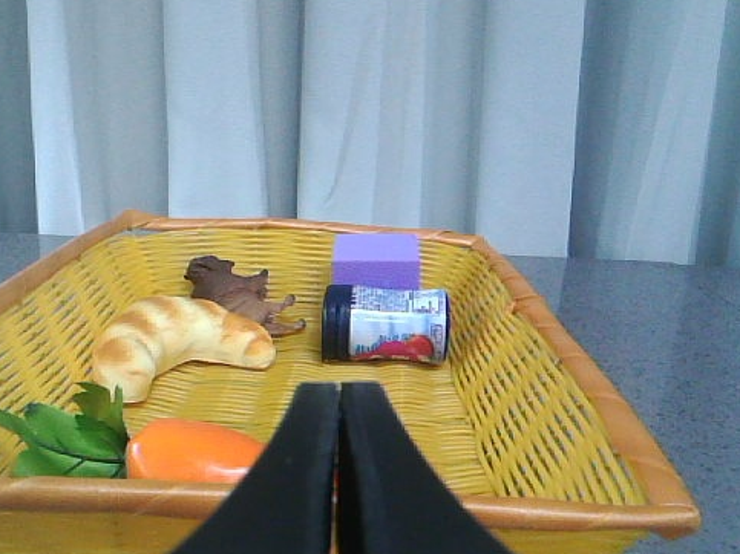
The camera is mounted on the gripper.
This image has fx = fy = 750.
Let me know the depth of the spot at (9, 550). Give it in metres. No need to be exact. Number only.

0.23

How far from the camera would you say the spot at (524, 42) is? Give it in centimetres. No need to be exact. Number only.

69

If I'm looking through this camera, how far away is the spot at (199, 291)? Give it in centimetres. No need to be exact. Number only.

52

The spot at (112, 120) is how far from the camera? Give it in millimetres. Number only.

752

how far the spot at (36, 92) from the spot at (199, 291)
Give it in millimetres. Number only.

327

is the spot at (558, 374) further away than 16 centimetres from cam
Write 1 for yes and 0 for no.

1

